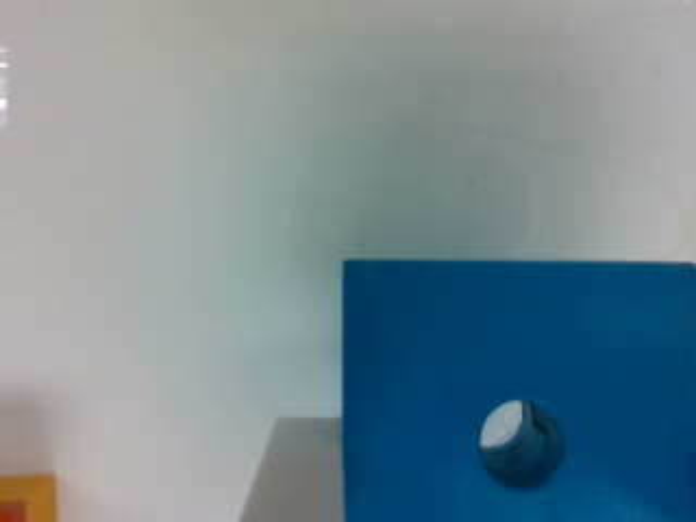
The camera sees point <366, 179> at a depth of 19.9 cm.
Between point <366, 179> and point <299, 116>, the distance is 2.7 cm.
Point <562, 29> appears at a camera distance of 20.1 cm.
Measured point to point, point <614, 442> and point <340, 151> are 12.2 cm apart.
